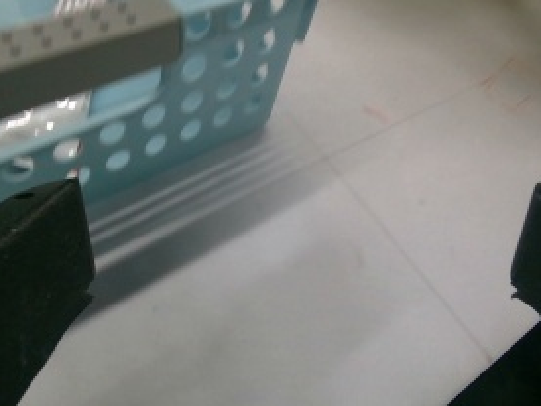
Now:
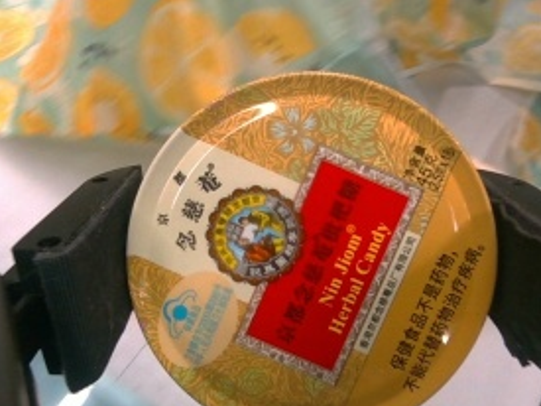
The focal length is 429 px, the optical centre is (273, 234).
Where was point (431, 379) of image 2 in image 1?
out of view
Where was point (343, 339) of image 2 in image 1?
out of view
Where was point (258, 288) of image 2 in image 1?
out of view
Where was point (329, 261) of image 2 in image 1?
out of view
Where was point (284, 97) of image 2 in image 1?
out of view
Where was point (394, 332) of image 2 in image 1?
out of view
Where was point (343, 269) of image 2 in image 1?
out of view
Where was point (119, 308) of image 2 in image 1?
on the gripper
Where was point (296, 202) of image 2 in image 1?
out of view
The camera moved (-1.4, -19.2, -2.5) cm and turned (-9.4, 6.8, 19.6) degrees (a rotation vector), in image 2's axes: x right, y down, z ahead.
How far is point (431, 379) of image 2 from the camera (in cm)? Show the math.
Same point in image 1: out of view, so can't triangulate
Estimated depth ~ 7.2 cm
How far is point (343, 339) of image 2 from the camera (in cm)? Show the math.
Same point in image 1: out of view, so can't triangulate
Estimated depth ~ 7.2 cm
